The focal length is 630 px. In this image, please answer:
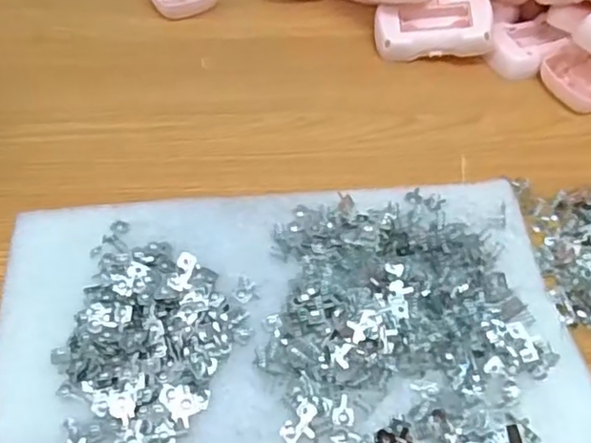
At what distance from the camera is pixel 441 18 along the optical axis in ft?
1.67

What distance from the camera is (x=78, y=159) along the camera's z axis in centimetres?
41.3

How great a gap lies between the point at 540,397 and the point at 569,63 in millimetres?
286

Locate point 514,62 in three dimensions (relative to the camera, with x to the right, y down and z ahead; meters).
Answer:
(0.167, -0.122, 0.495)

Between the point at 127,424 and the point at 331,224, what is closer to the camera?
the point at 127,424

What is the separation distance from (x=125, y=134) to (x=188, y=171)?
0.193 ft

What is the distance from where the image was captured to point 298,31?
0.51 metres

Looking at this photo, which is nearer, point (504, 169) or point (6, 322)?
point (6, 322)

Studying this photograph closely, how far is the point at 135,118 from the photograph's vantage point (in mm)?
447

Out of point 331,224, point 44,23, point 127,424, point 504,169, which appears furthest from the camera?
point 44,23

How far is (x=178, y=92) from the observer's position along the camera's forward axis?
1.536 feet

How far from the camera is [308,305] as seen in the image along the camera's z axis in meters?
0.33

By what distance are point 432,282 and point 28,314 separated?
0.22 meters

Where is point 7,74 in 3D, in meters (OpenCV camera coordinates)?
(-0.221, -0.113, 0.473)

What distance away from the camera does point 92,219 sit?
0.37m

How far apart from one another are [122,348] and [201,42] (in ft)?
0.90

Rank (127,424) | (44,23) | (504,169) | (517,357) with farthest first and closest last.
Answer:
(44,23), (504,169), (517,357), (127,424)

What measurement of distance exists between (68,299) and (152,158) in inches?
4.95

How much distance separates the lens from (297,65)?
48.3cm

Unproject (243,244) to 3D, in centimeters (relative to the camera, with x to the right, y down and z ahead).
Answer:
(-3.0, 1.4, 36.8)

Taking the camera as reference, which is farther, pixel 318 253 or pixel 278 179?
pixel 278 179

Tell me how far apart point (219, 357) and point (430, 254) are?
134 millimetres

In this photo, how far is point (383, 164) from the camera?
0.43m
